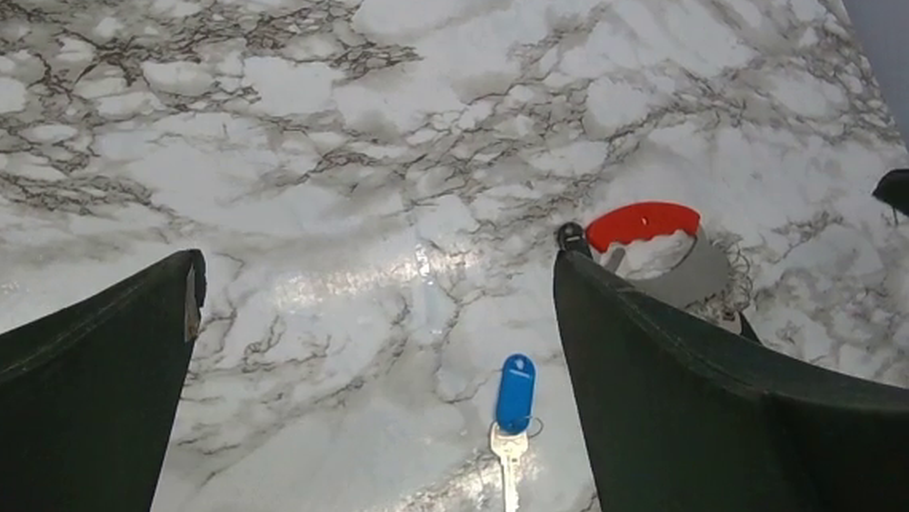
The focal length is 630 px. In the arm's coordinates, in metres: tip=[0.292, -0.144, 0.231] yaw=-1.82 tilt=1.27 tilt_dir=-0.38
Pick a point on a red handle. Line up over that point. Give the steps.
Red handle: pixel (641, 220)
Going straight down, the gripper lands at: (233, 357)
Offset right in the picture ≈ 0.291 m
Offset up in the picture ≈ 0.112 m
Picture right, in the arm's axes = (cos(yaw), sin(yaw)) = (cos(-1.82), sin(-1.82)) = (-0.247, -0.969)
Picture up, in the arm's axes = (-sin(yaw), cos(yaw)) = (0.969, -0.247)
Move = offset right × picture right + offset up × picture up = 0.291 × (-0.247, -0.969) + 0.112 × (0.969, -0.247) = (0.037, -0.310) m
Target = tip + move = (0.292, -0.144) + (0.037, -0.310) = (0.329, -0.454) m
Length of the move = √(0.037² + (-0.310)²) = 0.312 m
Lined up before the move (within 0.02 m)? 0.312 ≥ 0.02, so no
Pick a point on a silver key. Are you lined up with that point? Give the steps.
Silver key: pixel (511, 447)
Going straight down, the gripper lands at: (233, 357)
Offset right in the picture ≈ 0.170 m
Offset up in the picture ≈ -0.047 m
Picture right, in the arm's axes = (cos(yaw), sin(yaw)) = (cos(-1.82), sin(-1.82)) = (-0.247, -0.969)
Picture up, in the arm's axes = (-sin(yaw), cos(yaw)) = (0.969, -0.247)
Move = offset right × picture right + offset up × picture up = 0.170 × (-0.247, -0.969) + (-0.047) × (0.969, -0.247) = (-0.088, -0.153) m
Target = tip + move = (0.292, -0.144) + (-0.088, -0.153) = (0.204, -0.297) m
Length of the move = √((-0.088)² + (-0.153)²) = 0.177 m
Lined up (within 0.02 m)? 0.177 ≥ 0.02, so no
